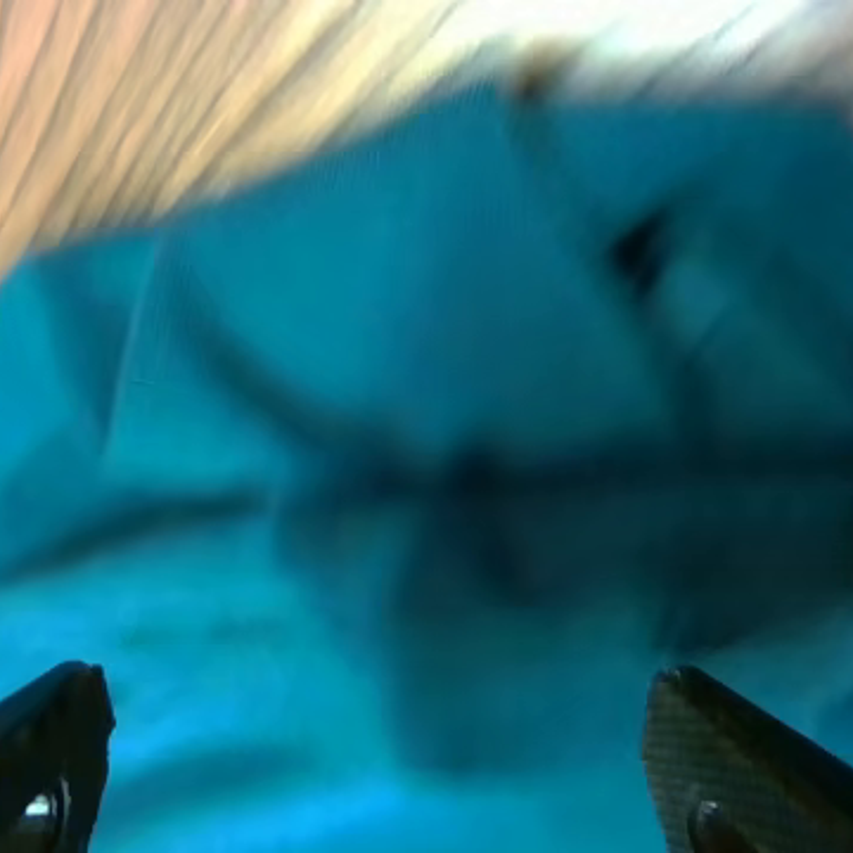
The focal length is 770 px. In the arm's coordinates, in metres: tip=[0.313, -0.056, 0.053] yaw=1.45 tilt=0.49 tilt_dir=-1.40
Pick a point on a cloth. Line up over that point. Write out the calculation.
Cloth: pixel (510, 418)
Where the gripper would land: (515, 472)
Offset right in the image: about -0.002 m
Offset up in the image: about 0.010 m
Image right, in the arm's axes = (cos(yaw), sin(yaw)) = (cos(1.45), sin(1.45)) = (0.121, 0.993)
Image up, in the arm's axes = (-sin(yaw), cos(yaw)) = (-0.993, 0.121)
Move = offset right * image right + offset up * image up = -0.002 * (0.121, 0.993) + 0.010 * (-0.993, 0.121) = (-0.010, -0.001) m
Target = tip + move = (0.313, -0.056) + (-0.010, -0.001) = (0.303, -0.057) m
Length of the move = sqrt((-0.010)^2 + (-0.001)^2) = 0.010 m
Already lined up (within 0.02 m)? 0.010 < 0.02, so yes
